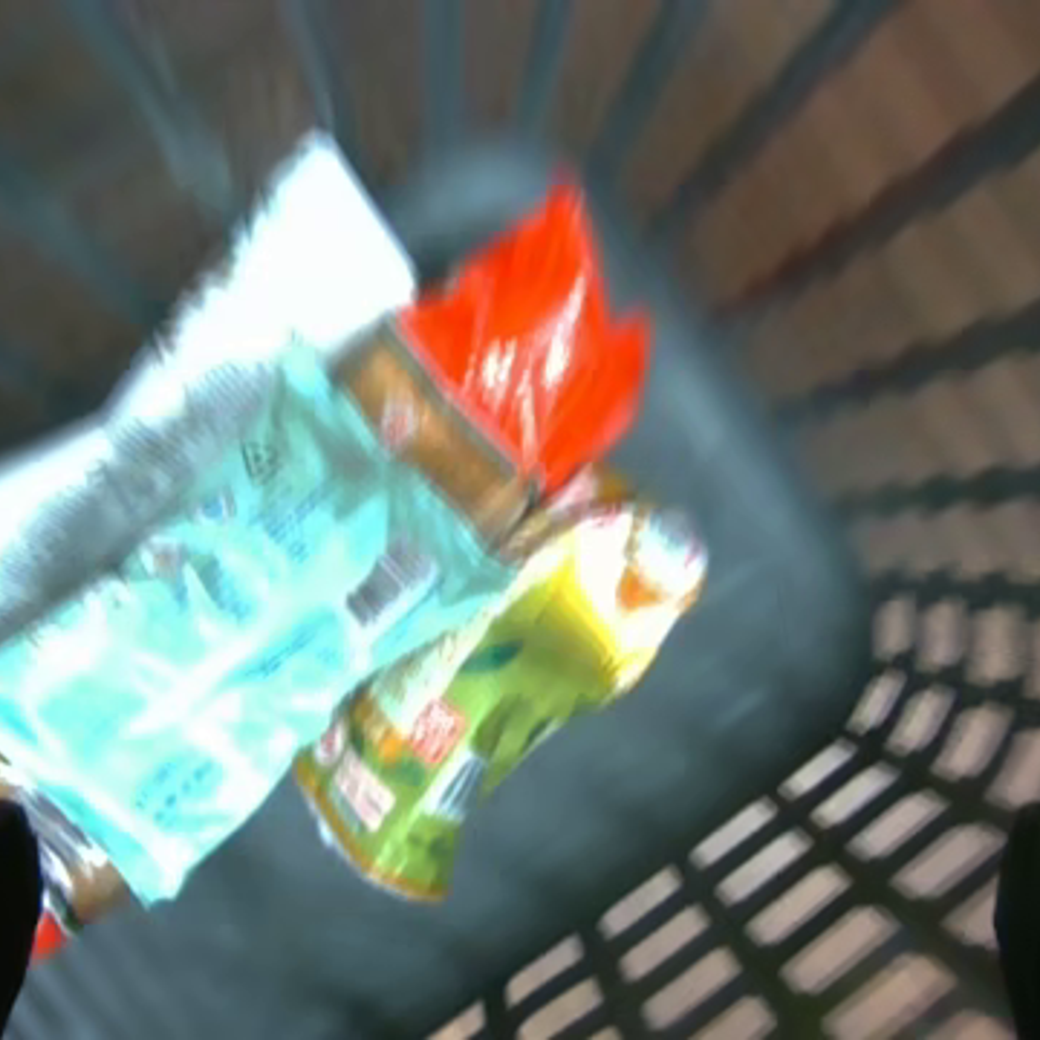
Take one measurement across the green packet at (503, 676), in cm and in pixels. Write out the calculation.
True span: about 13.0 cm
Edge pixels: (344, 853), (656, 508)
Span in pixels = sqrt((656 - 344)^2 + (853 - 508)^2) = 465 px
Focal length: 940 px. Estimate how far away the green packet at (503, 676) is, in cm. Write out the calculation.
Distance = focal length * true span / span in pixels = 940 * 13.0 / 465 = 26.3 cm
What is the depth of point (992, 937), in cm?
8.6
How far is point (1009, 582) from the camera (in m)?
0.24
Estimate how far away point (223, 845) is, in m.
0.31
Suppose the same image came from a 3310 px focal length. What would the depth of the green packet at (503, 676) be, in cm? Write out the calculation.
Distance = focal length * true span / span in pixels = 3310 * 13.0 / 465 = 92.5 cm
